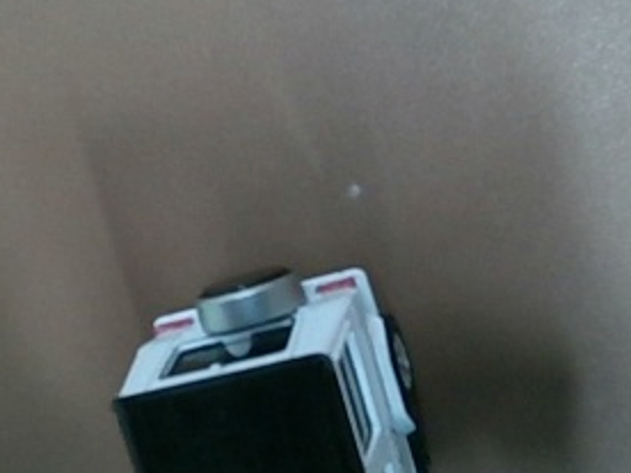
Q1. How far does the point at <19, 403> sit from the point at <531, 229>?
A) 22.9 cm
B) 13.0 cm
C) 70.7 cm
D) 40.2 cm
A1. B)

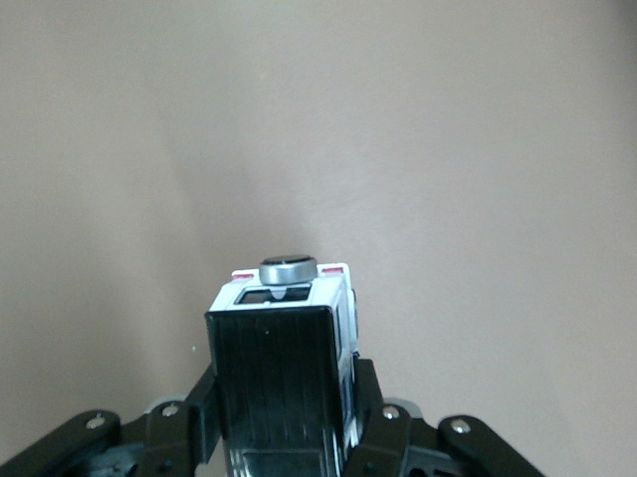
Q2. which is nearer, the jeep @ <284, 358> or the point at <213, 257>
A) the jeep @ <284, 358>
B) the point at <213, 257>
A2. A)

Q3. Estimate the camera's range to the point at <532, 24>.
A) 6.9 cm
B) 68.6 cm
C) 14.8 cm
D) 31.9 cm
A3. D)

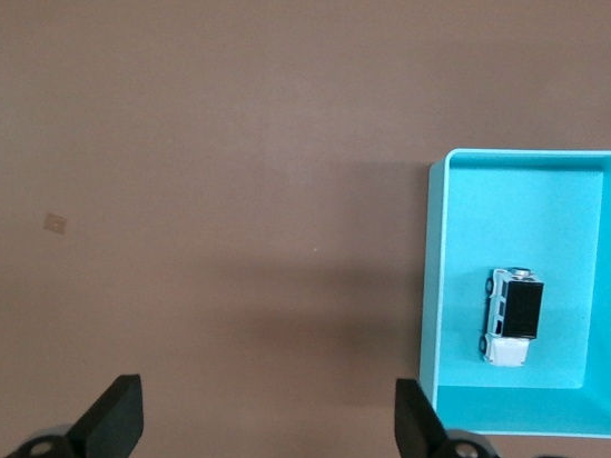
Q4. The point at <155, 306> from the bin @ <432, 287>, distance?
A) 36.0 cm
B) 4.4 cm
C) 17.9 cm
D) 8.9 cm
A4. A)

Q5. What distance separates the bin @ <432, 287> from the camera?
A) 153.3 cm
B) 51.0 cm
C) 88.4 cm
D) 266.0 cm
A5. B)

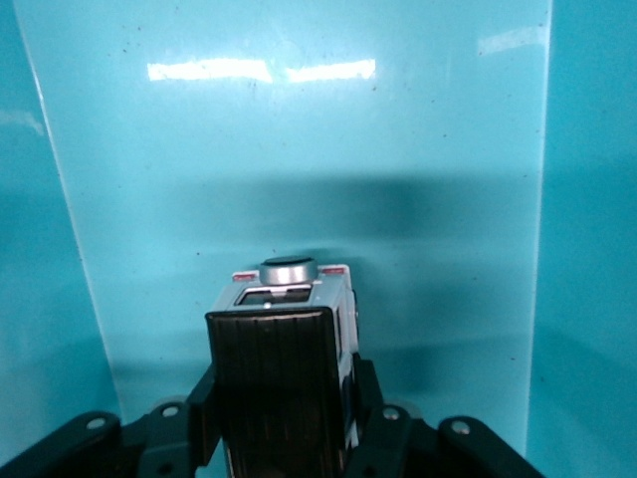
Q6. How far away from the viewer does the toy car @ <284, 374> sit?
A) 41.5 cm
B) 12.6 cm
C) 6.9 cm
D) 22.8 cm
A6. B)

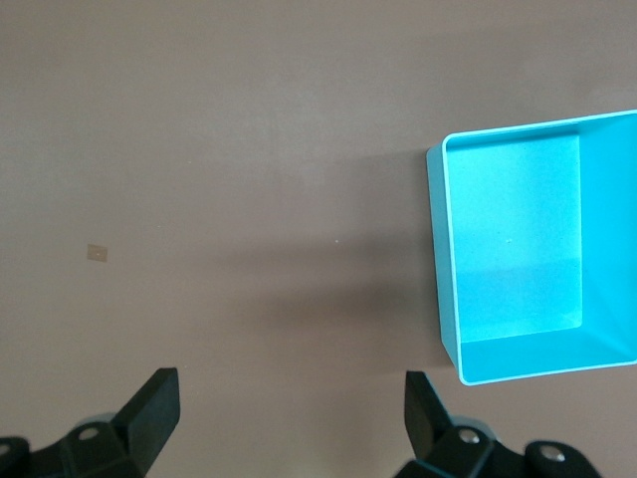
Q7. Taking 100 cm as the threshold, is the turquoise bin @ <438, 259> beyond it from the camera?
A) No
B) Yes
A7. A)

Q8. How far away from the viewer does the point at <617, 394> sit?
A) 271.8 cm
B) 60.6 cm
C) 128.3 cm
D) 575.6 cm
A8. B)

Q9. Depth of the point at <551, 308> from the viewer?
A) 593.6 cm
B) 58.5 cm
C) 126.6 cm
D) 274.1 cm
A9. B)

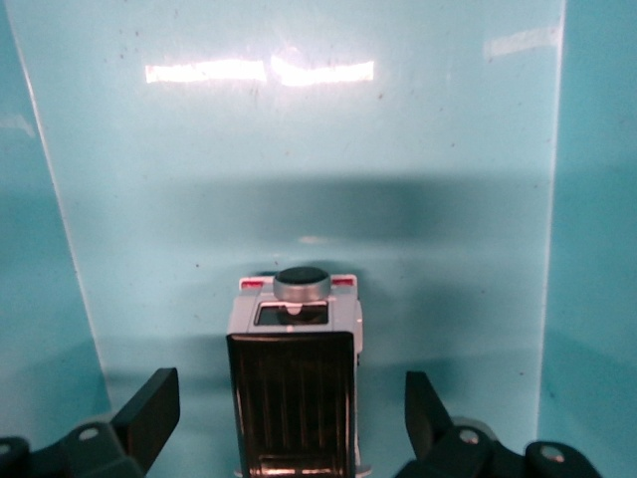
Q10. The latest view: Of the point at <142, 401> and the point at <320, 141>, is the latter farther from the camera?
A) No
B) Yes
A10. B)

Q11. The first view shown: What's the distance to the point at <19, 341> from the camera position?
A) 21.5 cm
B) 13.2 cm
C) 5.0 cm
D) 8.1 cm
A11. A)

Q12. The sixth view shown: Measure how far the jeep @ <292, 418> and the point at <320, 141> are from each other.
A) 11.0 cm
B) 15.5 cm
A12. A)

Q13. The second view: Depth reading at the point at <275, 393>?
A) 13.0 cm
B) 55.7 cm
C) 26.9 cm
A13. A)

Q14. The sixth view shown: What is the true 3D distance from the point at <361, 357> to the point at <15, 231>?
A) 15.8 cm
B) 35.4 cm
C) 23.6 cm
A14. A)

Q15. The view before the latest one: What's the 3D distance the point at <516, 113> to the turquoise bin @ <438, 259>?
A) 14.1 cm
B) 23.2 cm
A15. B)

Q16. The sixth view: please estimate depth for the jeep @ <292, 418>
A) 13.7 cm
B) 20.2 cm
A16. A)

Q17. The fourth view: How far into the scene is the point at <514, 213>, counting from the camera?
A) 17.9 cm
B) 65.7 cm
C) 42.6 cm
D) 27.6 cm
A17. A)

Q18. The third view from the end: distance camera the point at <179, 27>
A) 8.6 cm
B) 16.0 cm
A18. B)

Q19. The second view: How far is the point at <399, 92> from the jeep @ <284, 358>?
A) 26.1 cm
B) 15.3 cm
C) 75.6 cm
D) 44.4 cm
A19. A)

